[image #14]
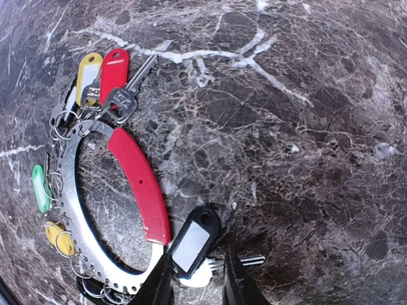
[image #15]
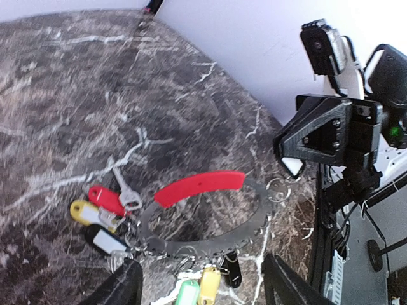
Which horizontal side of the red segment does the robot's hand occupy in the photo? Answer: right
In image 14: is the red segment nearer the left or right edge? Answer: left
